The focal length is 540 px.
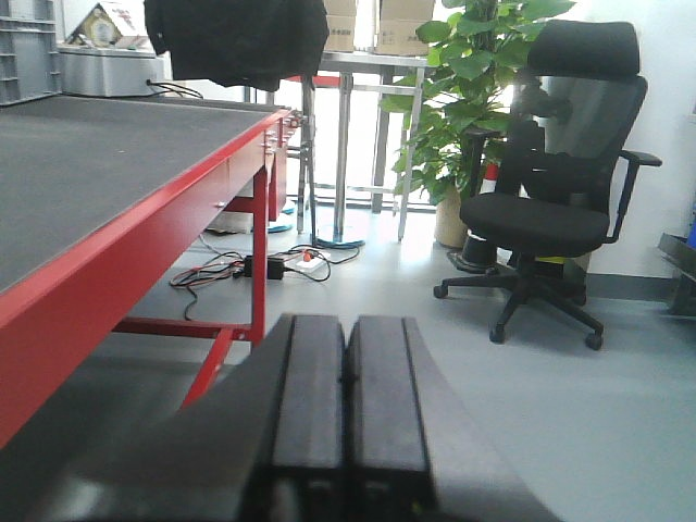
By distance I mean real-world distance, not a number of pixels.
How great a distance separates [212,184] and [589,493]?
114.2 centimetres

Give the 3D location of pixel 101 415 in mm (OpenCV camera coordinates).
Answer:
(-627, 480, 1428)

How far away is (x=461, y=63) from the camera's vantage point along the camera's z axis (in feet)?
7.763

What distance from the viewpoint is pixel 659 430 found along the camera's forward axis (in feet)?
5.053

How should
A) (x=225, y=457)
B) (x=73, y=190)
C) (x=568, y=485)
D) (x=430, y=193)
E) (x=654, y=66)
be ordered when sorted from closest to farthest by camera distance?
(x=225, y=457)
(x=73, y=190)
(x=568, y=485)
(x=654, y=66)
(x=430, y=193)

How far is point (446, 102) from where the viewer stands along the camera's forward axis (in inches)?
109.74

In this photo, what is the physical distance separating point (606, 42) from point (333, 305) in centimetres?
144.3

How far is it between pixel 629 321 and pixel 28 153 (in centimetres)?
220.0

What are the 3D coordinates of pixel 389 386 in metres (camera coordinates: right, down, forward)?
(0.009, 0.025, 0.090)

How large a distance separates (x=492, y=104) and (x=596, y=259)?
852mm

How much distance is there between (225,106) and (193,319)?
2.680 ft

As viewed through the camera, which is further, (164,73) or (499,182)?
(499,182)

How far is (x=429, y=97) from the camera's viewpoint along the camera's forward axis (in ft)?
8.492

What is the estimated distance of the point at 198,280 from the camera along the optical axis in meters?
2.321

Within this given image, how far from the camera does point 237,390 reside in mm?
88

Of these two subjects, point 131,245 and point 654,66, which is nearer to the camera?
point 131,245

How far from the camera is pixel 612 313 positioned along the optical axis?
2.262m

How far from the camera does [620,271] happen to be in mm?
2345

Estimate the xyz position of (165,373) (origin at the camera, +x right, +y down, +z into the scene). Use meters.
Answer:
(-0.522, 0.420, 1.629)

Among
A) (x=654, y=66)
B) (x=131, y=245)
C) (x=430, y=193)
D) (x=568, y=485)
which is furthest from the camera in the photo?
(x=430, y=193)

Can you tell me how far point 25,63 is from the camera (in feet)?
4.705

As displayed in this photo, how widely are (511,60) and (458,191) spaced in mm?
647

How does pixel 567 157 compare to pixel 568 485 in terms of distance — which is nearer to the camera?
pixel 568 485
